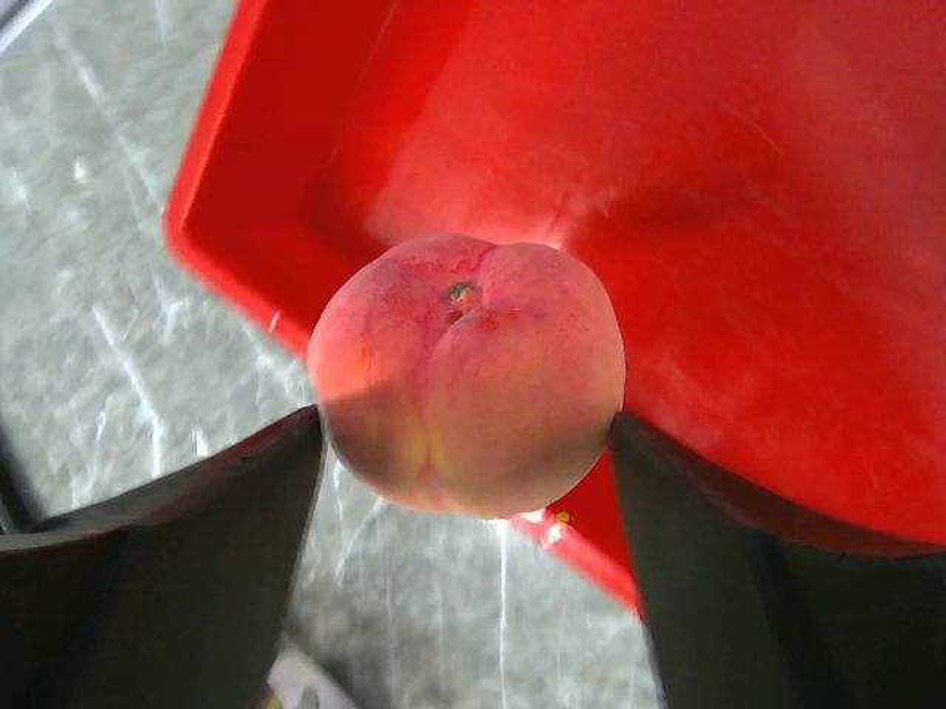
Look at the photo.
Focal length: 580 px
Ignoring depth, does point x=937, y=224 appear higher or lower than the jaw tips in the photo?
higher
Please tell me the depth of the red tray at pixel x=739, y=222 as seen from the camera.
approximately 24.9 cm
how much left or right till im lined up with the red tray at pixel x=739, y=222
11.4 cm to the right
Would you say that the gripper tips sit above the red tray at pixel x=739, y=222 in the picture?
no
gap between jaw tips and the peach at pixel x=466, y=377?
approximately 2.8 cm
